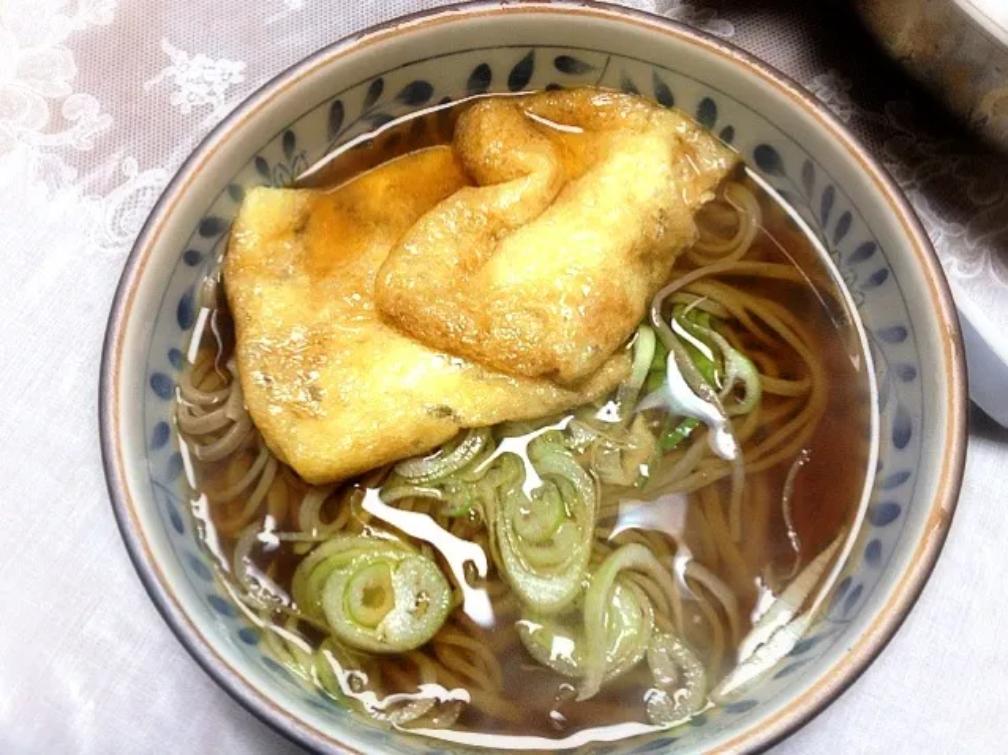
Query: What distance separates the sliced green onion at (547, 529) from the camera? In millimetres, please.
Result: The camera is 288 mm from the sliced green onion at (547, 529).
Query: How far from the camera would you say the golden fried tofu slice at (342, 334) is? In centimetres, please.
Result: That's 29.0 cm.
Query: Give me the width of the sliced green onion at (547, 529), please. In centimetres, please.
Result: Around 2.1 cm across.
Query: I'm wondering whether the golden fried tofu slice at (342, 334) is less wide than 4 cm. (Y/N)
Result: N.
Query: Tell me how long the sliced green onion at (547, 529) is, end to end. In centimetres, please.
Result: About 3.4 cm.
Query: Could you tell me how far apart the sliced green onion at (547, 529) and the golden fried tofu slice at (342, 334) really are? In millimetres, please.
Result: It comes to 58 mm.
